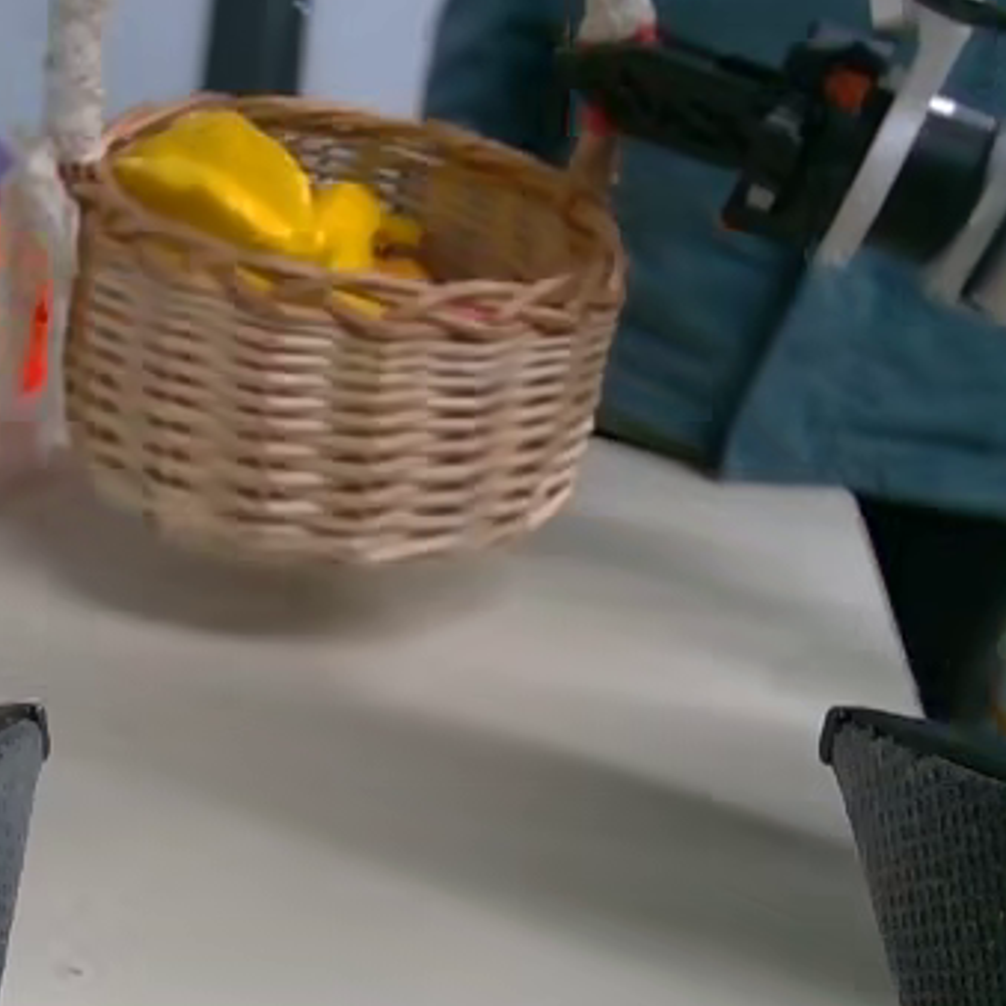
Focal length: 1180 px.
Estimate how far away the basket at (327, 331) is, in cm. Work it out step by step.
Actual span ≈ 19.4 cm
Opposite edges: (67, 206), (582, 455)
Span in the image = √((582 − 67)² + (455 − 206)²) = 572 px
Depth = focal length × actual span ÷ span in the image = 1180 × 19.4 ÷ 572 = 40.0 cm
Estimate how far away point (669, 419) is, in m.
0.731
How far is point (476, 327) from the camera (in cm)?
35.9
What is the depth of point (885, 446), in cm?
72.3
